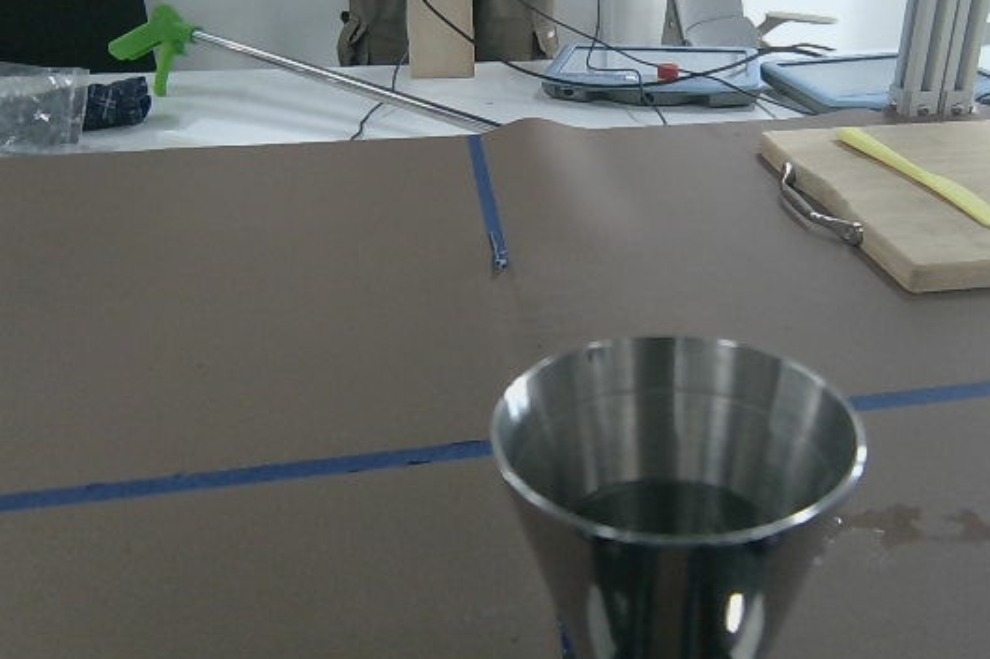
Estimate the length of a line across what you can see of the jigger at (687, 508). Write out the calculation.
True size ≈ 6.3 cm
Endpoints: (516, 508), (834, 508)
Apparent size = 834 - 516 = 318 px
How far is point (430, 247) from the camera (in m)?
0.512
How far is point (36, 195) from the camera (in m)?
0.581
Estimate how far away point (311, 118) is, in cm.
109.1
